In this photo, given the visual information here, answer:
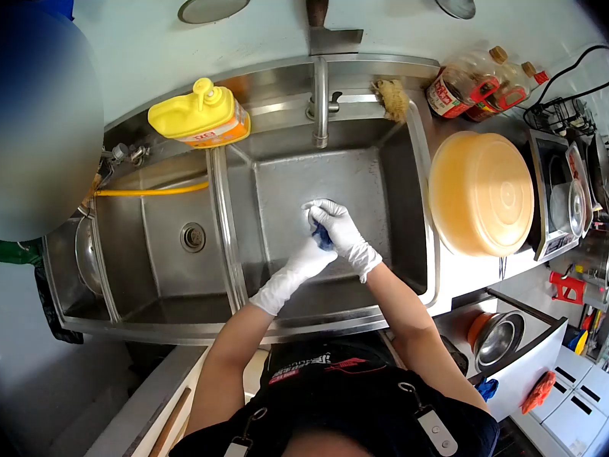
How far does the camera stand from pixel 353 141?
722 millimetres

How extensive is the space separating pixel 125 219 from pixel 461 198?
104.0 centimetres

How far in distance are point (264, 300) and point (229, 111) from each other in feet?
1.06

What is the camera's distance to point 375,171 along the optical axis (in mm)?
773

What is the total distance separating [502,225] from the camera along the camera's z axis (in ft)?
1.32

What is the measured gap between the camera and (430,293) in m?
0.52

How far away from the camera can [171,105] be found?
30.1cm

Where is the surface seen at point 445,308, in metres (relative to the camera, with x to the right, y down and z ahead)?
(0.381, 0.210, 0.520)

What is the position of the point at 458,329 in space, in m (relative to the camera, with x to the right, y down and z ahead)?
(1.013, 0.648, 1.189)

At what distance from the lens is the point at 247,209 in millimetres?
723

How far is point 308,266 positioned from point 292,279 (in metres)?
0.04

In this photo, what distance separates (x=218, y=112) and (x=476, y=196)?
1.692ft

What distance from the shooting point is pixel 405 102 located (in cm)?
46.6

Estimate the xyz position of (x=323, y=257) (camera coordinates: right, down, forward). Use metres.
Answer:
(0.036, 0.054, 0.432)

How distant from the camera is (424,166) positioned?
1.643 ft

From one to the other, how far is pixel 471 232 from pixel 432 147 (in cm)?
25.8

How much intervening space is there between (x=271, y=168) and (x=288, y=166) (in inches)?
2.27

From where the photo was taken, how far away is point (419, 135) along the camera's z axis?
0.49 metres
